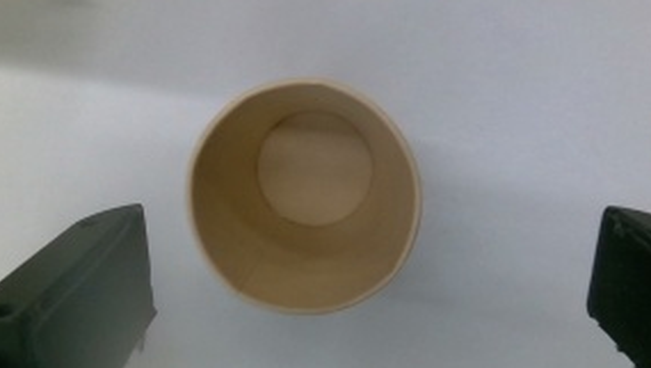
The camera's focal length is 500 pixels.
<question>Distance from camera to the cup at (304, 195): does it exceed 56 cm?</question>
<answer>nope</answer>
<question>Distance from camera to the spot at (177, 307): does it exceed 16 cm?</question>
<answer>yep</answer>
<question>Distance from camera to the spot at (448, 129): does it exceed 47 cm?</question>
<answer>nope</answer>
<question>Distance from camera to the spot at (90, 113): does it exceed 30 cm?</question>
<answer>nope</answer>
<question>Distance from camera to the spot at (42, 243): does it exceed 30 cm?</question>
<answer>nope</answer>
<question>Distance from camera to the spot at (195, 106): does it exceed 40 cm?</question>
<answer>nope</answer>
